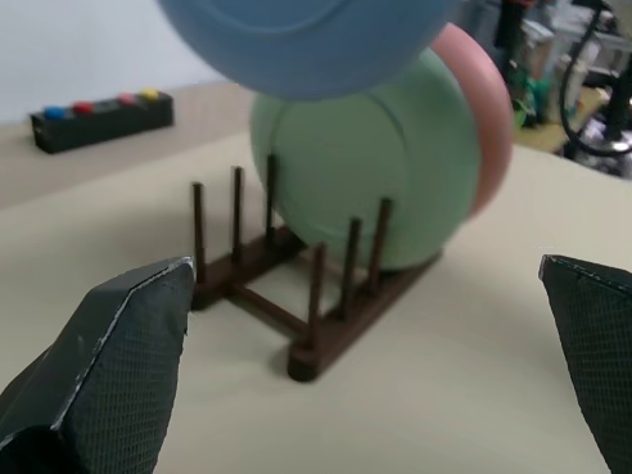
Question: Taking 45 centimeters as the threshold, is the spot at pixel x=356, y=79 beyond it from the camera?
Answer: no

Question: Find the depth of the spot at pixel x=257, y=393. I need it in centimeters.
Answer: 29.8 centimeters

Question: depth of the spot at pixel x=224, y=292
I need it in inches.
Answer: 14.6 inches

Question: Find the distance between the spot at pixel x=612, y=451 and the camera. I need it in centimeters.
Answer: 7.8 centimeters

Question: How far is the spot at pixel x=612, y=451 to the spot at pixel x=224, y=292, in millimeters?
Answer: 313 millimeters

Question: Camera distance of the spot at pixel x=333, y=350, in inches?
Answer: 12.4 inches

